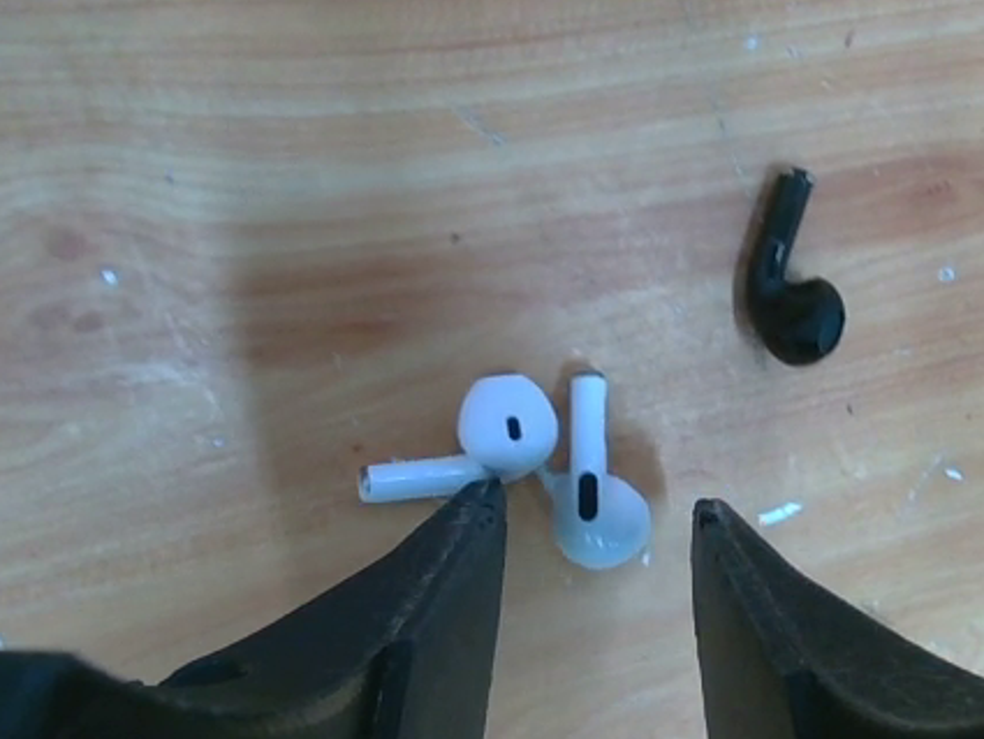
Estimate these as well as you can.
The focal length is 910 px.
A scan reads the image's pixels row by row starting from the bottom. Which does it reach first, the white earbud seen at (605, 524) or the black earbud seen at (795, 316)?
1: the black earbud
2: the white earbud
2
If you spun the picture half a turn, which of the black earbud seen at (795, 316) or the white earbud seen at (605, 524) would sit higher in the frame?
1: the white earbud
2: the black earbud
1
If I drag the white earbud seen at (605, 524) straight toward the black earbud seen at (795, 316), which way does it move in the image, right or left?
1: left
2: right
2
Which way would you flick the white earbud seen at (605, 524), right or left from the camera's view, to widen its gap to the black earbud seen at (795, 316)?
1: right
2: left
2
